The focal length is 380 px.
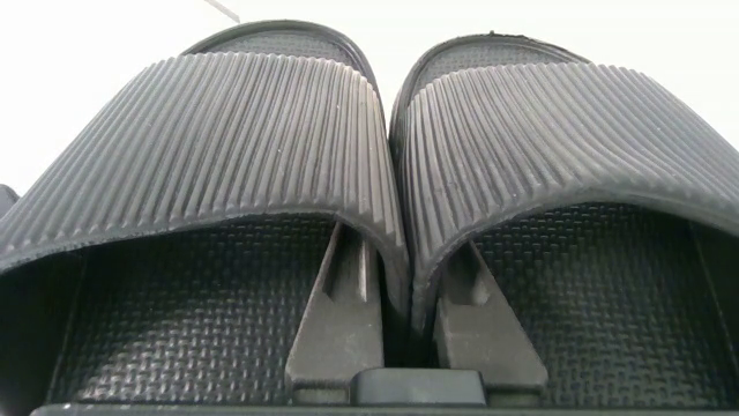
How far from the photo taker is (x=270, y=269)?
10.1 cm

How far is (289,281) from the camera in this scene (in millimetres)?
100

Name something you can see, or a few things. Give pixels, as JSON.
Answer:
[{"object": "black slippers", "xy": [266, 127]}]

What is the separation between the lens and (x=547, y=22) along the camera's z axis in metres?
0.337

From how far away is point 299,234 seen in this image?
4.12 inches

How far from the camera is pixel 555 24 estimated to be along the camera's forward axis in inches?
13.15

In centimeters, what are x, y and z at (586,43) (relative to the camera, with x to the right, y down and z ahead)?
(18.7, -14.1, 32.1)

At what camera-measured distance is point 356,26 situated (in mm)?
350

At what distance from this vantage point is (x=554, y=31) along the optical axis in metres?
0.330

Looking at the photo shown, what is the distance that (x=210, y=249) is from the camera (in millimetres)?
102
